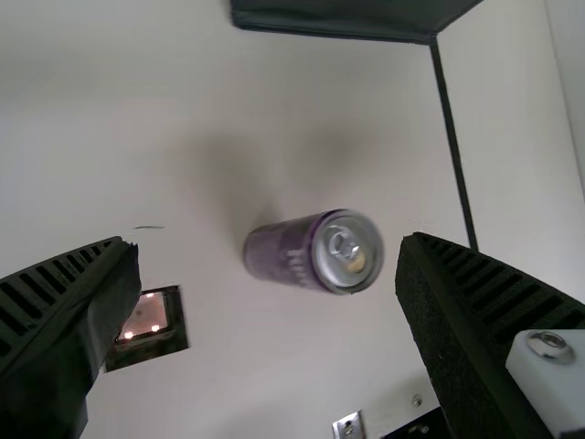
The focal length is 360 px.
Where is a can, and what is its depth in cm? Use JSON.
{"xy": [330, 251], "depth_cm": 22.4}
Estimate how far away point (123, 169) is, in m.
0.315
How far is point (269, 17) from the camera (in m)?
0.368
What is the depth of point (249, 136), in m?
0.365
